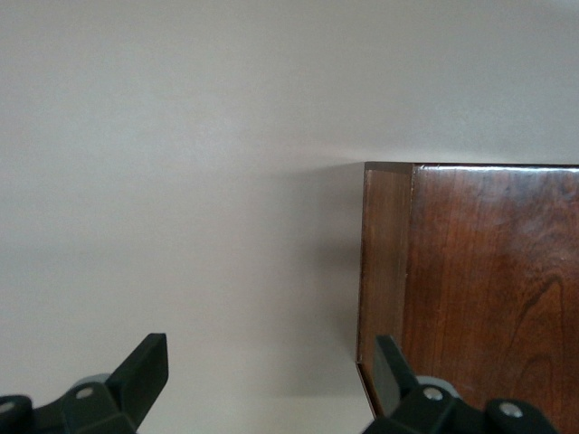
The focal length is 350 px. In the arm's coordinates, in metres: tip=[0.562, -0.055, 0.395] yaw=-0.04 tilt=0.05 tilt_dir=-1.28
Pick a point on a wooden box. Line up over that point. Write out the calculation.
Wooden box: pixel (469, 275)
Spot straight below the gripper: (282, 226)
Offset right in the picture ≈ 0.195 m
Offset up in the picture ≈ -0.022 m
Picture right, in the arm's axes = (cos(yaw), sin(yaw)) = (cos(-0.04), sin(-0.04)) = (0.999, -0.040)
Picture up, in the arm's axes = (-sin(yaw), cos(yaw)) = (0.040, 0.999)
Move = offset right · picture right + offset up · picture up = 0.195 · (0.999, -0.040) + (-0.022) · (0.040, 0.999) = (0.194, -0.030) m
New position = tip + move = (0.562, -0.055) + (0.194, -0.030) = (0.756, -0.085) m
Distance to move = √(0.194² + (-0.030)²) = 0.196 m
Lined up to begin with (within 0.02 m)? 0.196 ≥ 0.02, so no
